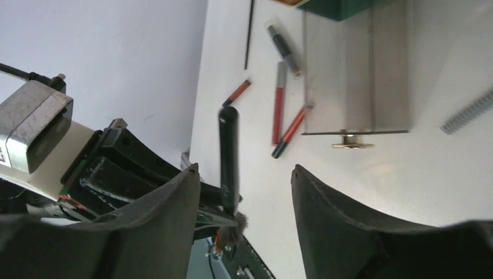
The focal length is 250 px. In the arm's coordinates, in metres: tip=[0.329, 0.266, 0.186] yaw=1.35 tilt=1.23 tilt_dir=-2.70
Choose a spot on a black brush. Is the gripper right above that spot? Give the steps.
Black brush: at (228, 143)
Spot straight below the gripper: (406, 152)
Offset right in the image ≈ 0.004 m
Offset up in the image ≈ 0.015 m
Image right, in the arm's axes = (cos(yaw), sin(yaw)) = (cos(1.35), sin(1.35)) = (0.219, 0.976)
Image up, in the arm's axes = (-sin(yaw), cos(yaw)) = (-0.976, 0.219)
Move = offset right · image right + offset up · image up = 0.004 · (0.219, 0.976) + 0.015 · (-0.976, 0.219) = (-0.014, 0.007) m
New position = tip + move = (0.329, 0.266) + (-0.014, 0.007) = (0.315, 0.273) m
Distance to move = √((-0.014)² + 0.007²) = 0.016 m
Lined up (within 0.02 m)? 0.016 < 0.02, so yes
